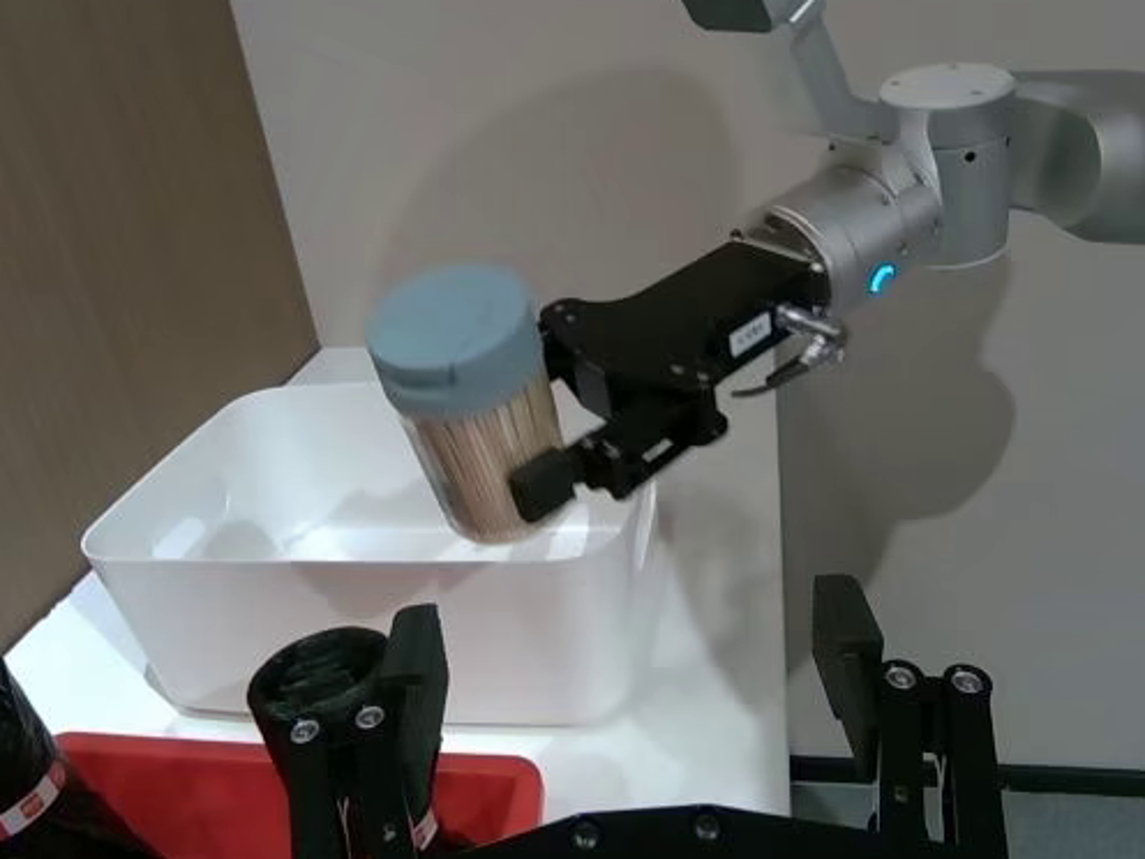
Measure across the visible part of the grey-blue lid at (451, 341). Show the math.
Physical size ≈ 4.8 cm
Endpoints: (372, 357), (533, 325)
Size in pixels = sqrt((533 - 372)^2 + (357 - 325)^2) = 164 px
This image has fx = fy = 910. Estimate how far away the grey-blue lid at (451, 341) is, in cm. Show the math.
Distance from the camera = focal length * physical size / size in pixels = 910 * 4.8 / 164 = 26.6 cm
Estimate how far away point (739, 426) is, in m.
0.750
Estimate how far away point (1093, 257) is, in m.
0.843
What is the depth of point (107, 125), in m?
0.696
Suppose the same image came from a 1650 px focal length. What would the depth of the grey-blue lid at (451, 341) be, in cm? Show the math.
Distance from the camera = focal length * physical size / size in pixels = 1650 * 4.8 / 164 = 48.3 cm
